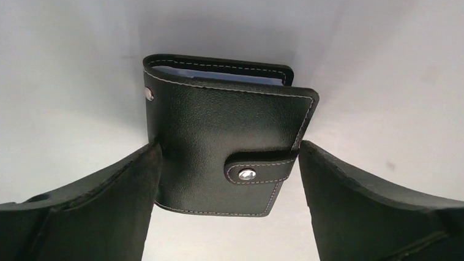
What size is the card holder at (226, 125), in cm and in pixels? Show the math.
True span ~ 8.0 cm
Edge pixels: (148, 131), (299, 145)
Span in the image = sqrt((299 - 148)**2 + (145 - 131)**2) = 152 px
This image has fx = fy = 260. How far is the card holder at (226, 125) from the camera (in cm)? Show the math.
Distance = focal length * true span / span in the image = 260 * 8.0 / 152 = 13.7 cm
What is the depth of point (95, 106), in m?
0.140
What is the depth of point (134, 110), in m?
0.143
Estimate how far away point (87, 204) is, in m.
0.072
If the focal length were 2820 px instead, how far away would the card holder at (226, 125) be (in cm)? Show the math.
Distance = focal length * true span / span in the image = 2820 * 8.0 / 152 = 148.4 cm
